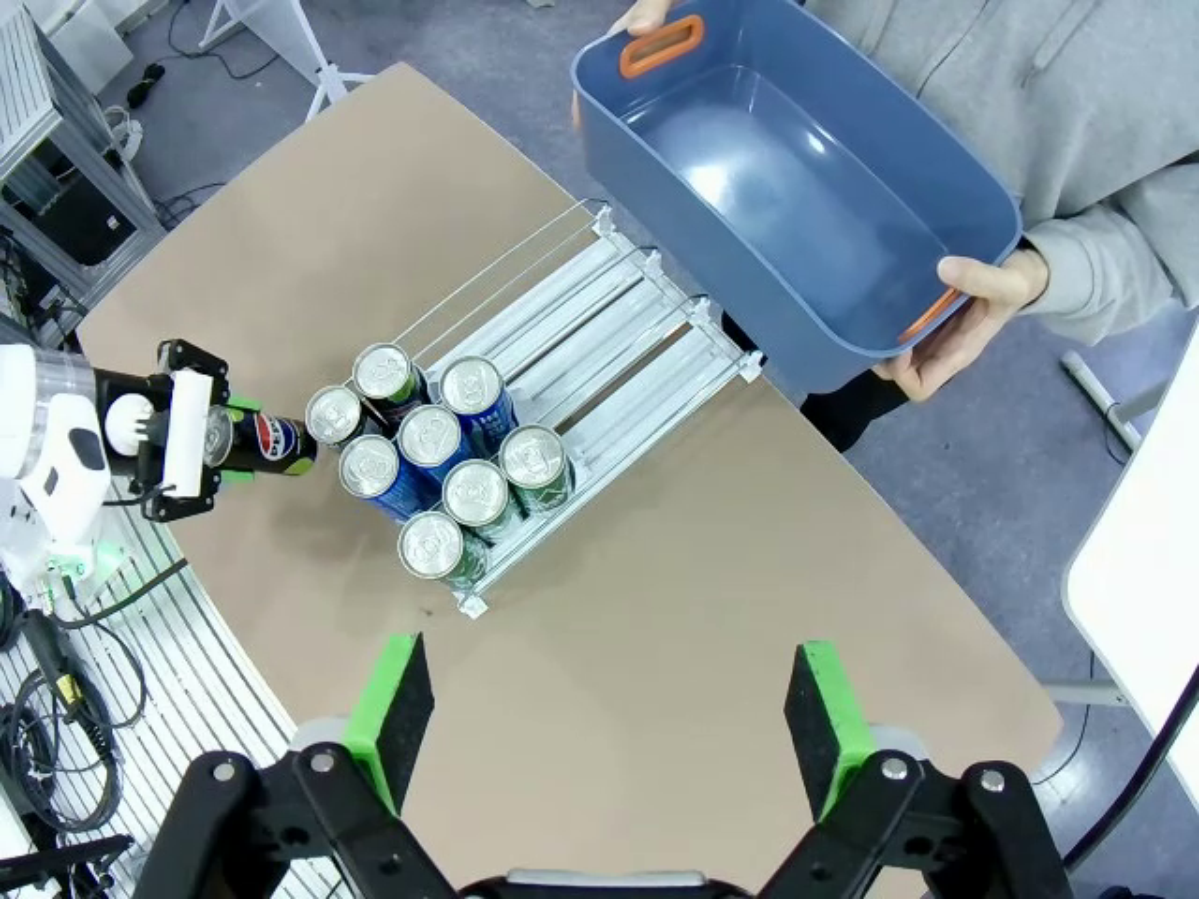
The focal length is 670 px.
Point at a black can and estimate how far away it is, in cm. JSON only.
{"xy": [244, 441], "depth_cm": 49.2}
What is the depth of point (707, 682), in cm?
61.0
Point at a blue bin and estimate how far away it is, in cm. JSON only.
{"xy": [810, 191], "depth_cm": 48.0}
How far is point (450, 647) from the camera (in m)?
0.621
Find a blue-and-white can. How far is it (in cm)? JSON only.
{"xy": [476, 394], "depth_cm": 52.9}
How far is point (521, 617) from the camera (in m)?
0.628
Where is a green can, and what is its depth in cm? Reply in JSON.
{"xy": [534, 459], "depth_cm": 51.6}
